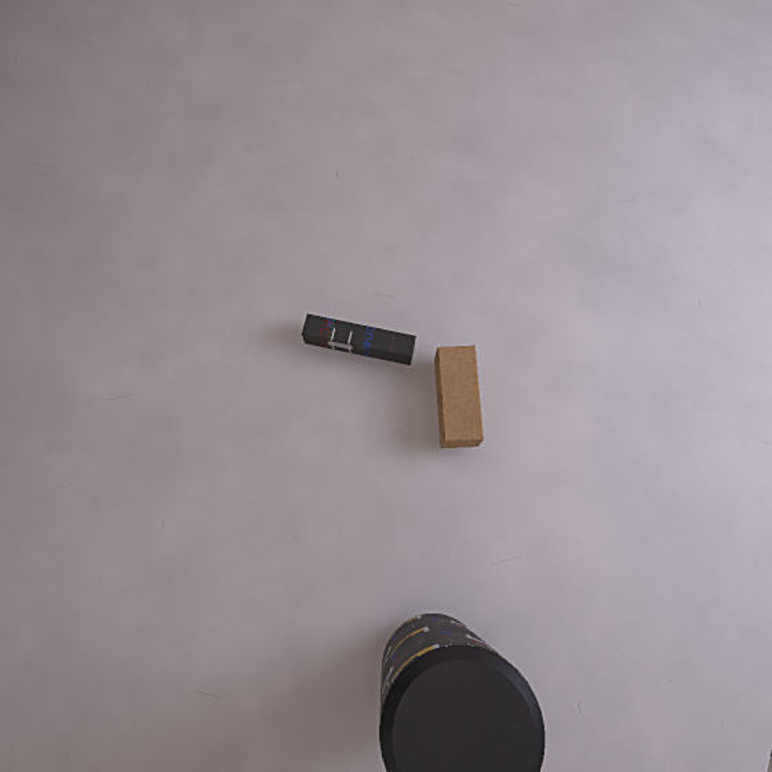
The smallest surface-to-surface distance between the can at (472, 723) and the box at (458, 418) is 88 millimetres.
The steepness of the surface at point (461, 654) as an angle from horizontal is 42 degrees.
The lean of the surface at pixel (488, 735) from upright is 90 degrees.
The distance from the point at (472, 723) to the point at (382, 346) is 204 millimetres.
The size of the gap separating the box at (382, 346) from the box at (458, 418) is 13 millimetres.
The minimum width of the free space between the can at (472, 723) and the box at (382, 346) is 137 millimetres.
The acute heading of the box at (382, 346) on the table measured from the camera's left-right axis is 12 degrees.
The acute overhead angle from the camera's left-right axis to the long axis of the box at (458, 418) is 87 degrees.
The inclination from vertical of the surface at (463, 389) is 90 degrees.
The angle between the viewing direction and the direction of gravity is 16 degrees.
